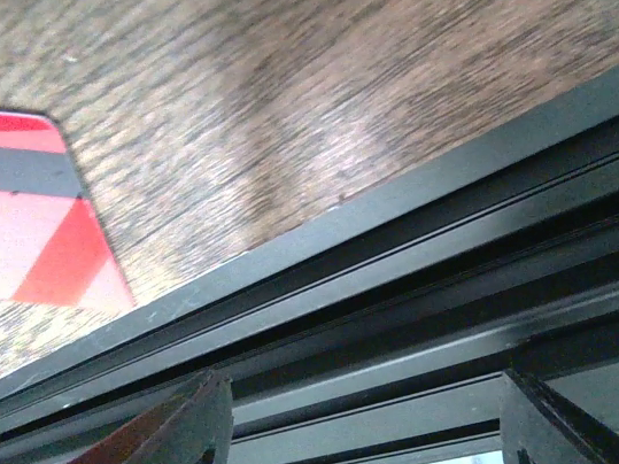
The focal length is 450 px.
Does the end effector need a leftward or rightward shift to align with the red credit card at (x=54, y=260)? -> left
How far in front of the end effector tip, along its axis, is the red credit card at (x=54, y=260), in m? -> 0.02
